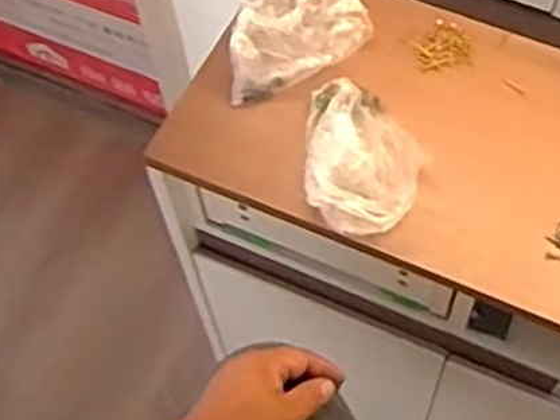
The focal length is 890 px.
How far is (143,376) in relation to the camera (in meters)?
2.150

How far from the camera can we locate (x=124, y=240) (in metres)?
2.274

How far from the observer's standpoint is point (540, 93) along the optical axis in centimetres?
92.5

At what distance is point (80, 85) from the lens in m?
2.394

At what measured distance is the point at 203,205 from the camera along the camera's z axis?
104.9 centimetres

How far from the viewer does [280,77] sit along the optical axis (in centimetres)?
94.5

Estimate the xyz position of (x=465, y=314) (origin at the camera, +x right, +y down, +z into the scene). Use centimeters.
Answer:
(20.1, 11.4, 96.1)

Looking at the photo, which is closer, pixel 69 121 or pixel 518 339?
pixel 518 339

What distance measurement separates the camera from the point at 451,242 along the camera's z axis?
34.08 inches

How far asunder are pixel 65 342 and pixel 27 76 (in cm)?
72.7

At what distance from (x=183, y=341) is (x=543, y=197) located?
1.398 m

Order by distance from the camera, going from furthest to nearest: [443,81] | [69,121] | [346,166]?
[69,121] > [443,81] > [346,166]

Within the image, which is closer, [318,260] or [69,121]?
[318,260]

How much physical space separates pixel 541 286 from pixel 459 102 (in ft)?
0.715

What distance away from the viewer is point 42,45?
7.764 feet

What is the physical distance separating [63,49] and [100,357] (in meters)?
0.790

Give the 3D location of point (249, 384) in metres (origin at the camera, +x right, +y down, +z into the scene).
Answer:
(-0.024, 0.143, 0.744)

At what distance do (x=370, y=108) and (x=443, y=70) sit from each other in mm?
101

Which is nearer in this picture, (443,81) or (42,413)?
(443,81)

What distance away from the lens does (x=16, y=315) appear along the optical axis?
2.338 m

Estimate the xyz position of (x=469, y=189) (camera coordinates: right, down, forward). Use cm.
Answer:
(18.9, -2.1, 87.6)

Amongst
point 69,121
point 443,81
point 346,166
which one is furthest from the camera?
point 69,121

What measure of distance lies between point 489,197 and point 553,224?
68 mm
